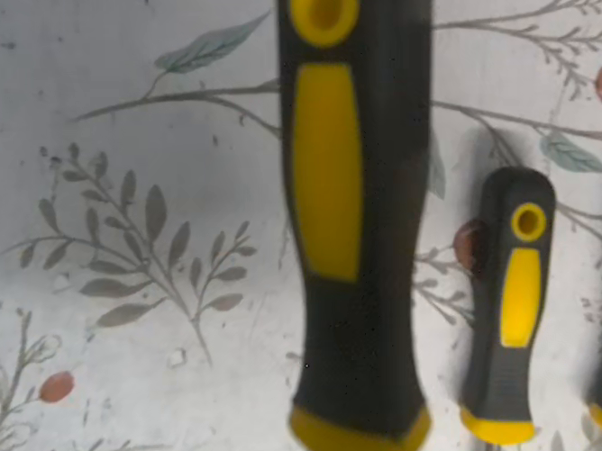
(1) At what distance from the camera does point (518, 257) appear? I need it in cm. Number only.
Solution: 13.7
(2) Where along the depth axis is point (157, 281), counting from the camera? I need it in cm. Number only.
Solution: 14.6
(3) Please determine how far apart point (557, 22) and point (50, 21) are. I need it in cm. Number only.
Solution: 12.1
(4) How far does point (82, 301) lie from the point of view of this shot? I need it in cm. Number only.
Solution: 14.5
(5) Find which of point (50, 21) and point (598, 443) lies farther from the camera.
Solution: point (598, 443)
